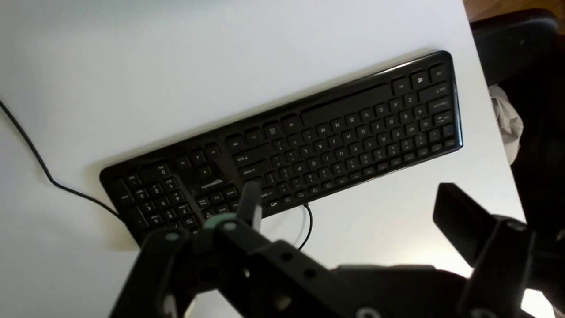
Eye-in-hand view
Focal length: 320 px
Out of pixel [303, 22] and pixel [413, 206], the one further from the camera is pixel [413, 206].
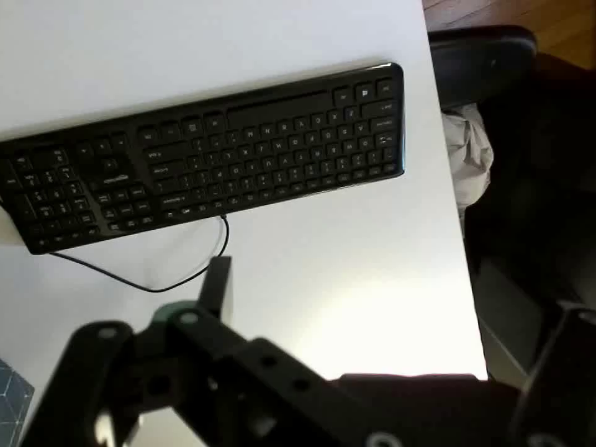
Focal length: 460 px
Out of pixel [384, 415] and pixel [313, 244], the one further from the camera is pixel [313, 244].
